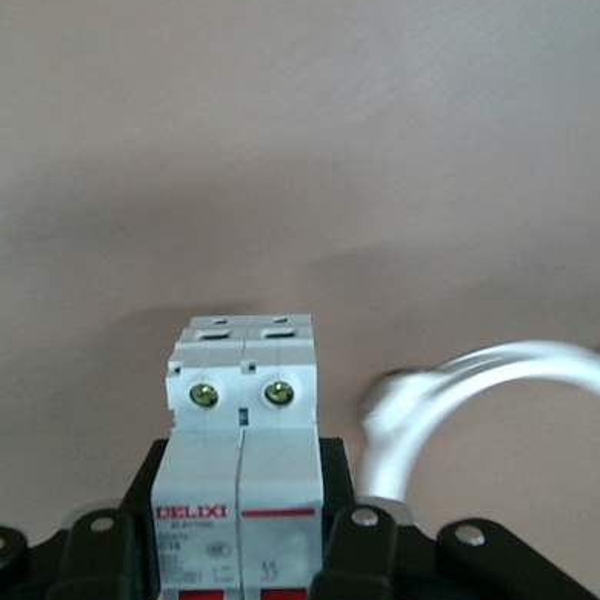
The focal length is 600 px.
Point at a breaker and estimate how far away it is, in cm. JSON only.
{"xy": [237, 485], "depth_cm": 12.5}
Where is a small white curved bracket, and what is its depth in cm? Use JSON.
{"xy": [411, 403], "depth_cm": 23.0}
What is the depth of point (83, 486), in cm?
24.9
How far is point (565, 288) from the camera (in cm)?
23.5
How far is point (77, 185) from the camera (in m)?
0.224
